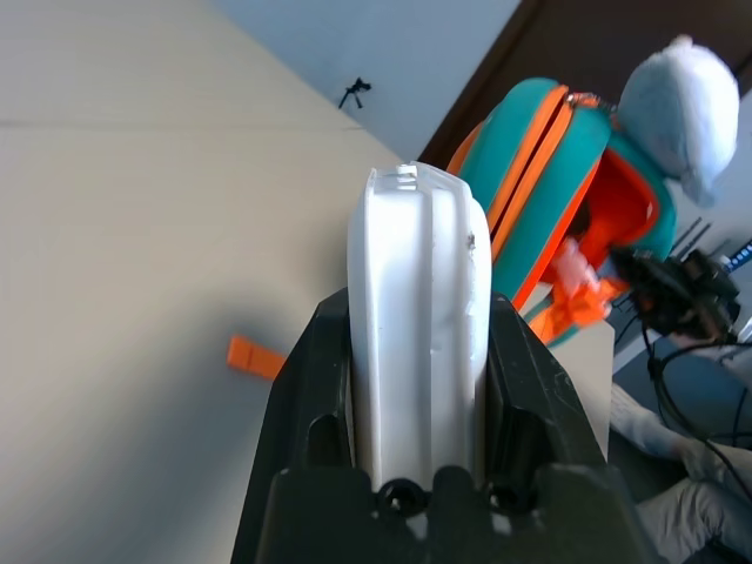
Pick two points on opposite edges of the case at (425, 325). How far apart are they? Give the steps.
Actual size ≈ 2.7 cm
Edge pixels: (350, 329), (487, 323)
Size in pixels = sqrt((487 - 350)^2 + (329 - 323)^2) = 137 px
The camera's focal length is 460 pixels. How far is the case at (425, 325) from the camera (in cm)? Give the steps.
Distance from the camera = focal length * actual size / size in pixels = 460 * 2.7 / 137 = 9.1 cm
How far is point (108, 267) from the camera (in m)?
0.31
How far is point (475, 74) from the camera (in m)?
2.25
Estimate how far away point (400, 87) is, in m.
2.44
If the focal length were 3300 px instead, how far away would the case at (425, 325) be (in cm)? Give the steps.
Distance from the camera = focal length * actual size / size in pixels = 3300 * 2.7 / 137 = 65.0 cm
